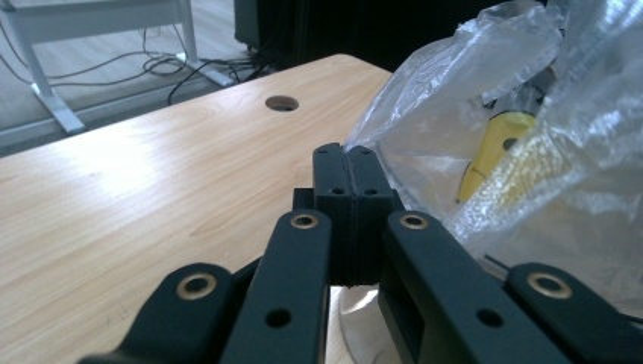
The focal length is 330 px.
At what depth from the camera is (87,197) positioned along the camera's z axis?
305 mm

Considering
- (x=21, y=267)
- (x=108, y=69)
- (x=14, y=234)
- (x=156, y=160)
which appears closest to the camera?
(x=21, y=267)

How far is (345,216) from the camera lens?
87 mm

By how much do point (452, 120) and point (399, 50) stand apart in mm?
1407

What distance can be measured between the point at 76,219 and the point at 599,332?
0.349 meters

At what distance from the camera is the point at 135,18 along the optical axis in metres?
1.568

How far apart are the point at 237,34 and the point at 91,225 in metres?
2.034

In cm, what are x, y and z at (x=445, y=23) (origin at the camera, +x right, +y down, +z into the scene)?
(46.1, -59.3, 122.2)

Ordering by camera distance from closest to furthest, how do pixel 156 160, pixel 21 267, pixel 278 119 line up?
1. pixel 21 267
2. pixel 156 160
3. pixel 278 119

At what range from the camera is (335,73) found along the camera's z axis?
589 millimetres

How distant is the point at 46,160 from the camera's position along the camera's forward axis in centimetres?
33.7

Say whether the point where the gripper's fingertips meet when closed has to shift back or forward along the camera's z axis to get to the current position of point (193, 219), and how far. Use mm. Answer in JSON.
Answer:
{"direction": "forward", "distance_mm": 193}

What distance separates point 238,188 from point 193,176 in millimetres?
51

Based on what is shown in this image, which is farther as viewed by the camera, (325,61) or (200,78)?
(200,78)

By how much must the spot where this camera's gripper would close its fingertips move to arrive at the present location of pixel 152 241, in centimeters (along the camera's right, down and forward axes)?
(-14.7, 5.5, 16.9)

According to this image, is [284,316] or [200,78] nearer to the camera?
[284,316]

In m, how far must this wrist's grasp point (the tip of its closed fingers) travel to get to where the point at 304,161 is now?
0.278

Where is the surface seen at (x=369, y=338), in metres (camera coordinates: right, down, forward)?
(0.034, 0.113, 0.235)

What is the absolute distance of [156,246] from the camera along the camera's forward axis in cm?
27.4

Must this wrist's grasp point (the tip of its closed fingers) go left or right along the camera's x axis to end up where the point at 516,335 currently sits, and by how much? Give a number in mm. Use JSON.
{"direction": "right", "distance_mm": 23}

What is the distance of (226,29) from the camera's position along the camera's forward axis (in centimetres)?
239.3

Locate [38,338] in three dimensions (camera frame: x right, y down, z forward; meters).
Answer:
(-0.183, 0.102, 0.212)

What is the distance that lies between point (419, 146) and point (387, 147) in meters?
0.014

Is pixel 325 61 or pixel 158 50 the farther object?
pixel 158 50

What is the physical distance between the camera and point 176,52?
1.997 metres

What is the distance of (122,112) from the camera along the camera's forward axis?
1497 millimetres

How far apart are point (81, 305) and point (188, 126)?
0.786 feet
